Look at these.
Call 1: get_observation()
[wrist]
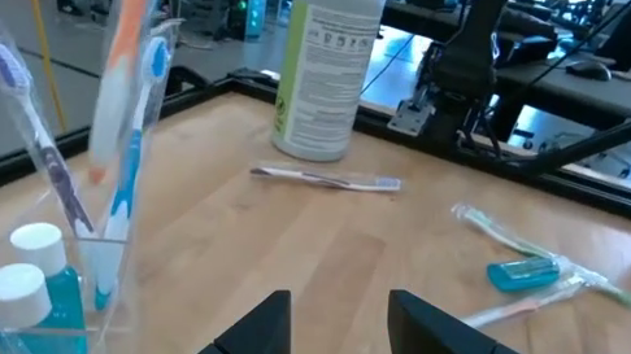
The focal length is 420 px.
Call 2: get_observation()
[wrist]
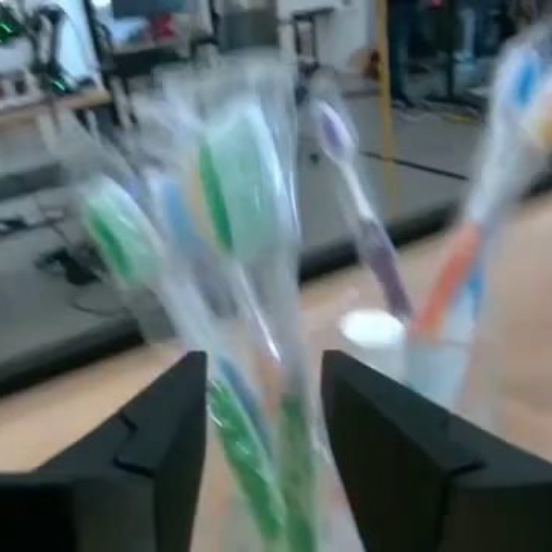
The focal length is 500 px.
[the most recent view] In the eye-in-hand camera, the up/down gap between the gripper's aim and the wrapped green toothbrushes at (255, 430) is 2.7 cm down.
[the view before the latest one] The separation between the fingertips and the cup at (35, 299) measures 14.7 cm.
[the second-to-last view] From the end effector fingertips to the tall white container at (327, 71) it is 43.4 cm.
